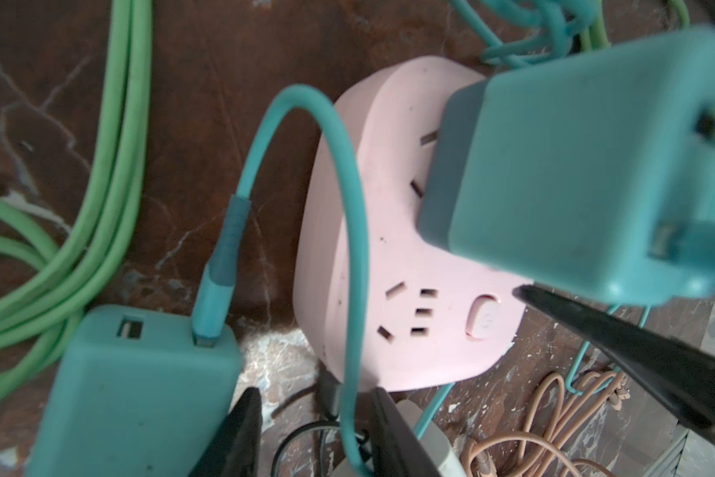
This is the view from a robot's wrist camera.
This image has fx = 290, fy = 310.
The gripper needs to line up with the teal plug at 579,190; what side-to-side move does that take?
right 1.8 inches
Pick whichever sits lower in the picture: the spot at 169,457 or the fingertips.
the spot at 169,457
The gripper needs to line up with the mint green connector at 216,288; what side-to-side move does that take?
left 1.0 inches
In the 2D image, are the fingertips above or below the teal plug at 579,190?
below
